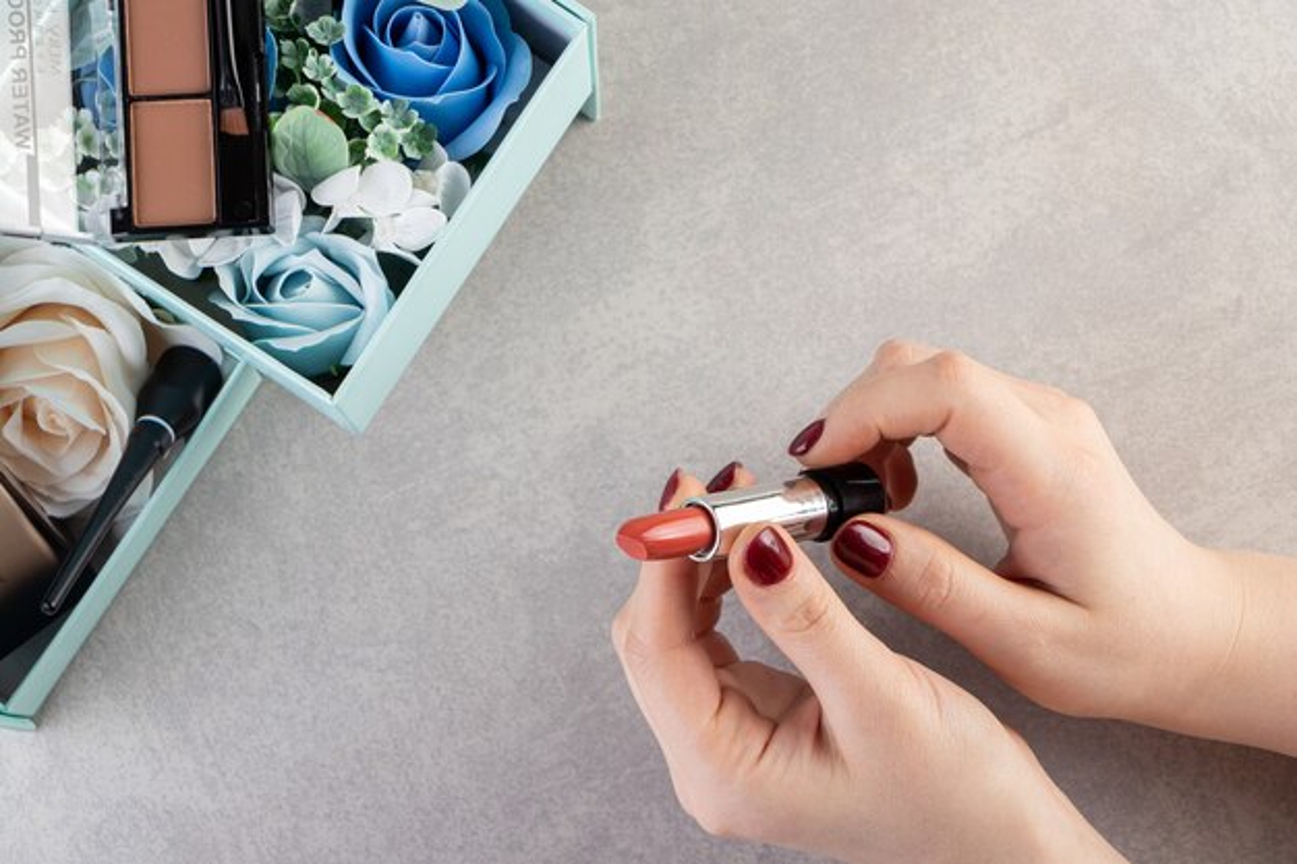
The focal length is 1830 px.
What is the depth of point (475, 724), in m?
0.65
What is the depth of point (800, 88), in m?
0.67
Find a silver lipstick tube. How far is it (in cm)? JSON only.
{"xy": [763, 506], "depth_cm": 52.4}
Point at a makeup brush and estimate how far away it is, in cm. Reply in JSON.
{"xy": [143, 452], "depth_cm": 60.7}
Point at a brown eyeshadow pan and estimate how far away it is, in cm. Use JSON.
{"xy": [173, 162], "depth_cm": 58.1}
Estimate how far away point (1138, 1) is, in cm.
67.0
